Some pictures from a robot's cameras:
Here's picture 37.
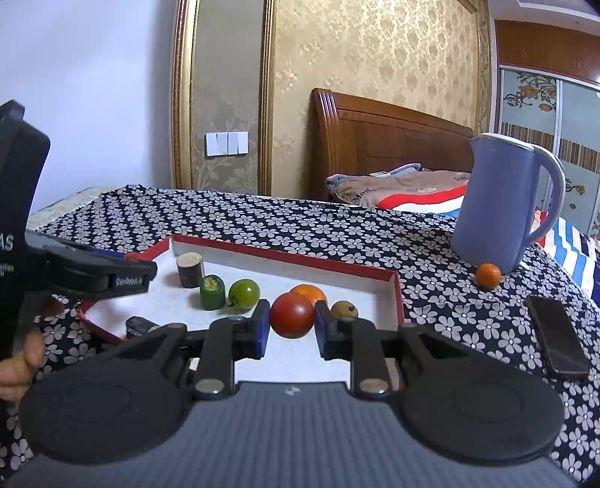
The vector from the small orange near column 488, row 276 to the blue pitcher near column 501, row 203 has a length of 13.2 centimetres.
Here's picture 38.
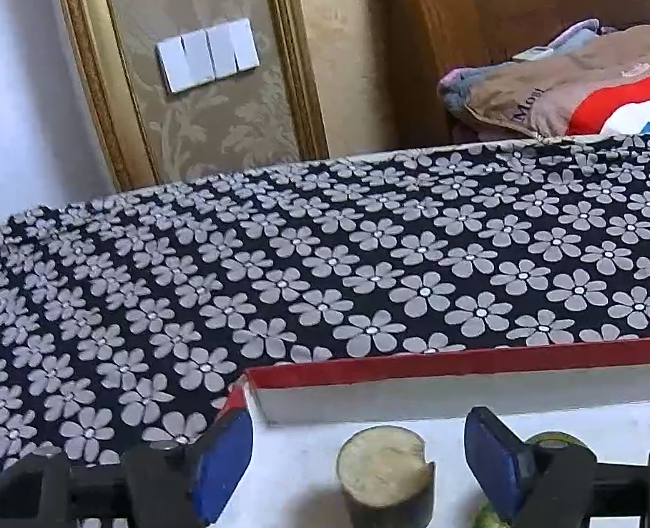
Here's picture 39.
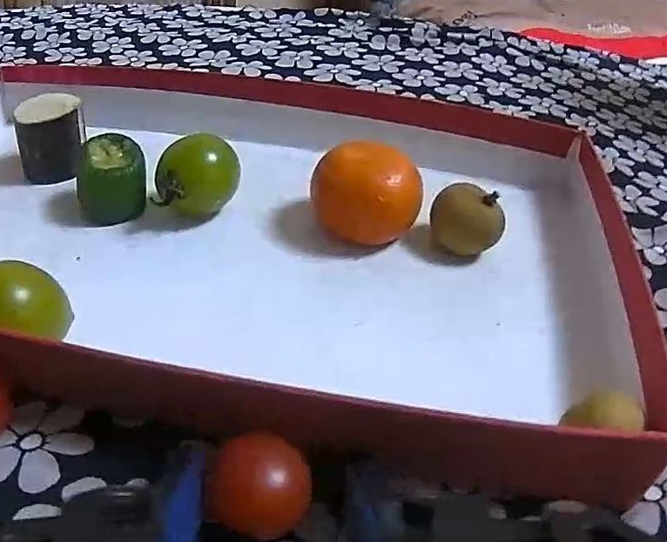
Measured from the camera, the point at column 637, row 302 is 19.9 centimetres away.
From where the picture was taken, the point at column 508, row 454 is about 15.1 centimetres away.
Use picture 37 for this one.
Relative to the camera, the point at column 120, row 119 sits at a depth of 84.9 centimetres.
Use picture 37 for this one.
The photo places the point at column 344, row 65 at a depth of 121.8 centimetres.
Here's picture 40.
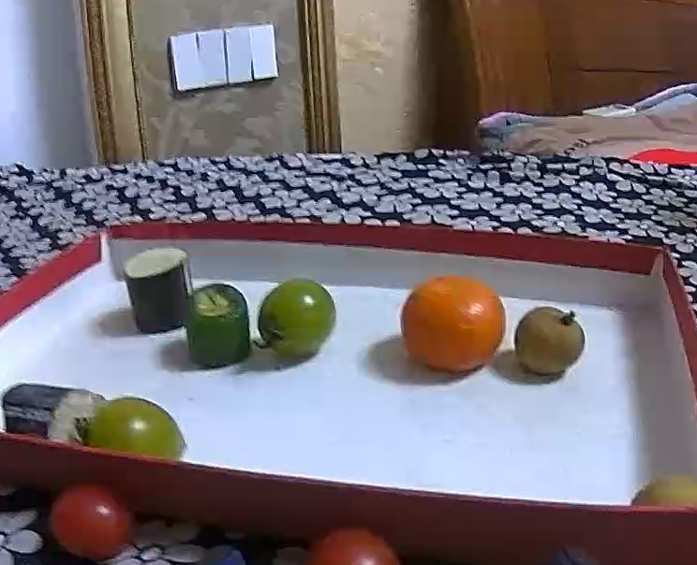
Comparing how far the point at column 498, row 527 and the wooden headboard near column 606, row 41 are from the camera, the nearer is the point at column 498, row 527.
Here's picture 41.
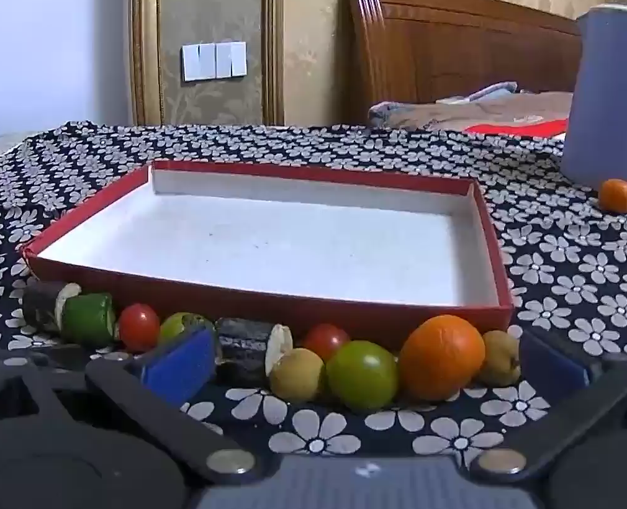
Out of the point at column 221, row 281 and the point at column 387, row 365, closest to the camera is the point at column 387, row 365.
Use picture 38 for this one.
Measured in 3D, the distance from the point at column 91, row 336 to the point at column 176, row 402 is 11.5 centimetres.
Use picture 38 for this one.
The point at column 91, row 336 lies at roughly 34.6 centimetres from the camera.
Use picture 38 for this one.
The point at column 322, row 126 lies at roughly 102.6 centimetres from the camera.
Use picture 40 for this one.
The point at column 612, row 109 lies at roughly 136.1 centimetres from the camera.
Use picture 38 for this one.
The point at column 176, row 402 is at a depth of 27.1 centimetres.
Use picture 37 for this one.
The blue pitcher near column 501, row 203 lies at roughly 37.0 centimetres from the camera.
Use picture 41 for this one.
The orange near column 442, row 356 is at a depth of 19.8 centimetres.
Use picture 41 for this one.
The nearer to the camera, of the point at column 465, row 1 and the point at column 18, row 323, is the point at column 18, row 323.
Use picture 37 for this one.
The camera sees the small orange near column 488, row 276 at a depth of 34.0 centimetres.
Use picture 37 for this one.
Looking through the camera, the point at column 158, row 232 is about 48.0 centimetres away.
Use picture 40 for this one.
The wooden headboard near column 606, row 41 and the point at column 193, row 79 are 87.9 centimetres apart.
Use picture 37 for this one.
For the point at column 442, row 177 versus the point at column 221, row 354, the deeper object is the point at column 442, row 177.
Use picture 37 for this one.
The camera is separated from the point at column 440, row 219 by 60.6 centimetres.
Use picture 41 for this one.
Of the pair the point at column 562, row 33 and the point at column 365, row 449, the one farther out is the point at column 562, row 33.
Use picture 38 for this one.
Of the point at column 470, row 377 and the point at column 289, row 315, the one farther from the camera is the point at column 289, row 315.
